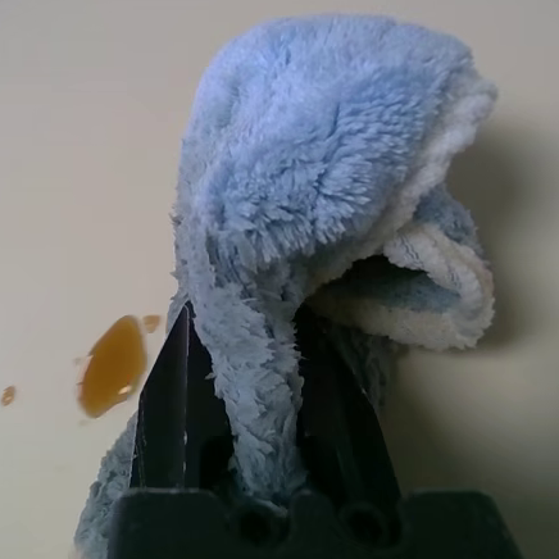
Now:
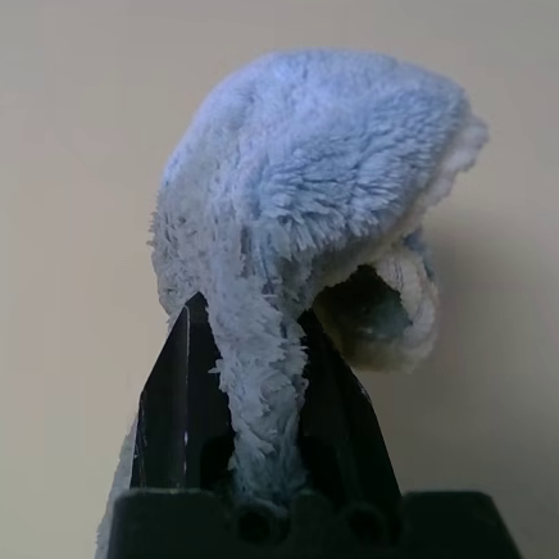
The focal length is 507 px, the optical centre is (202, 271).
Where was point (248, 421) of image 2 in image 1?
moved
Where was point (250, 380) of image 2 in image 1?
moved
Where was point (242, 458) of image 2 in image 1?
moved
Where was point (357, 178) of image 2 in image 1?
moved
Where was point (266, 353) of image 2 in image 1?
moved
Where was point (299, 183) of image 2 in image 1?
moved
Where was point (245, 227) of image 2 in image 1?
moved
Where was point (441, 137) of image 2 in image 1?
moved
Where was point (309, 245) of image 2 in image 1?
moved
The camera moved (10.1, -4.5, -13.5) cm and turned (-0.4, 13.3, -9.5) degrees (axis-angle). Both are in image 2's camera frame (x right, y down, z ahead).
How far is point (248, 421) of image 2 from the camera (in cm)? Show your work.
In image 1: it moved, so can't triangulate
Estimated depth ≈ 8.6 cm
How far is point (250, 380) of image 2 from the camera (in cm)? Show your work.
In image 1: it moved, so can't triangulate
Estimated depth ≈ 8.8 cm
